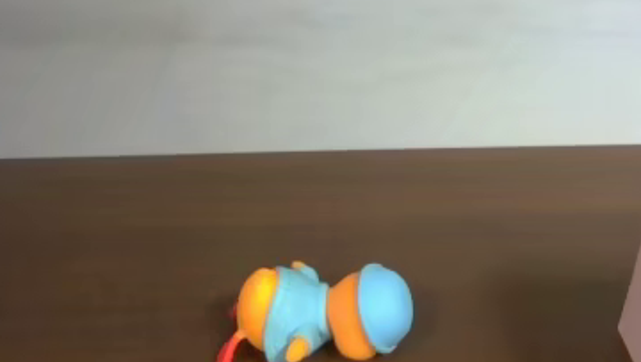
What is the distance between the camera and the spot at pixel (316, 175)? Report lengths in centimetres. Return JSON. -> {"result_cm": 58.0}
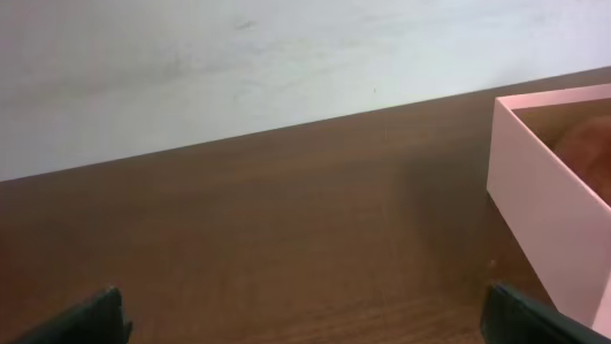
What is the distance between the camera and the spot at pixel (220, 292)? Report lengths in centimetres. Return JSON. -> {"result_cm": 33.4}
